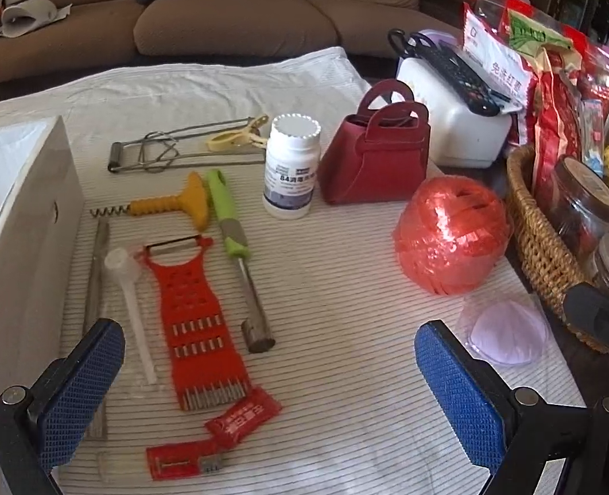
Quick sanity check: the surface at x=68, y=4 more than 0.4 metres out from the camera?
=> yes
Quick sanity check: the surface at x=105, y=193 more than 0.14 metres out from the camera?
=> yes
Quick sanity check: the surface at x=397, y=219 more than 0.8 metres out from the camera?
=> no
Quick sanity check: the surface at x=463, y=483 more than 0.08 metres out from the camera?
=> yes
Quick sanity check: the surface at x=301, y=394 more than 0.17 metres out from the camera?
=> yes
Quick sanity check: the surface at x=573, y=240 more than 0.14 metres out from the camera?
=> yes
